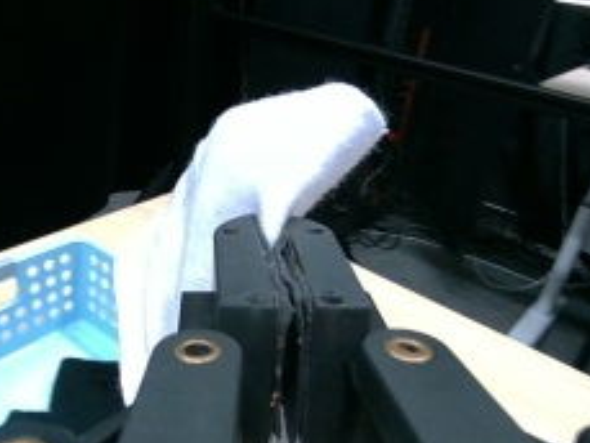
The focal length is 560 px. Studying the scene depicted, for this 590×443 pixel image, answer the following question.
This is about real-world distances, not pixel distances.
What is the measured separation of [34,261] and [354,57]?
978 mm

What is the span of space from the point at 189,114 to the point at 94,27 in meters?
0.352

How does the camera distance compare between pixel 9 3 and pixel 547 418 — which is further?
pixel 9 3

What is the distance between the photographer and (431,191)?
198.1 centimetres

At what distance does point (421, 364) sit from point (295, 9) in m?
1.538

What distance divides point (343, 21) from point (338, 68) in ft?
0.402

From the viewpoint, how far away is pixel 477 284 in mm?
1872

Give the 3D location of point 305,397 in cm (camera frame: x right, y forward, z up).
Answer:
(0.1, 8.0, -2.5)

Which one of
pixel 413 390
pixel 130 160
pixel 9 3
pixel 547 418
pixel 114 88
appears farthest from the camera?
pixel 130 160

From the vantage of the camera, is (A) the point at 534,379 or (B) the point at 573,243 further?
(B) the point at 573,243

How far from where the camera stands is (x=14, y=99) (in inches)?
48.19

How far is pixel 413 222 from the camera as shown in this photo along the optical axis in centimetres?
210.1

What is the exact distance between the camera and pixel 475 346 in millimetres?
549

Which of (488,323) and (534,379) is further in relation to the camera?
(488,323)

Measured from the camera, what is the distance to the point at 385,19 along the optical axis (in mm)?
1934

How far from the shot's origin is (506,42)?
5.082 ft

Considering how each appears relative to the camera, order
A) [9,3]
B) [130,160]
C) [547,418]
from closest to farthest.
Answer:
1. [547,418]
2. [9,3]
3. [130,160]

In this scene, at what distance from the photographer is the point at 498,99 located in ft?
3.652

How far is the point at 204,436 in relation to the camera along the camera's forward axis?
55 mm

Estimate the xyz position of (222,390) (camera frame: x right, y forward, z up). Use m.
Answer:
(-0.008, 0.063, -0.019)

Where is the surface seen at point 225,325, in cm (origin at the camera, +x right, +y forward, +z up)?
(-1.0, 7.7, -1.5)

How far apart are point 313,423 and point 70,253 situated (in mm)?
408

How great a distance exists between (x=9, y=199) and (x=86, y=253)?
1.042m
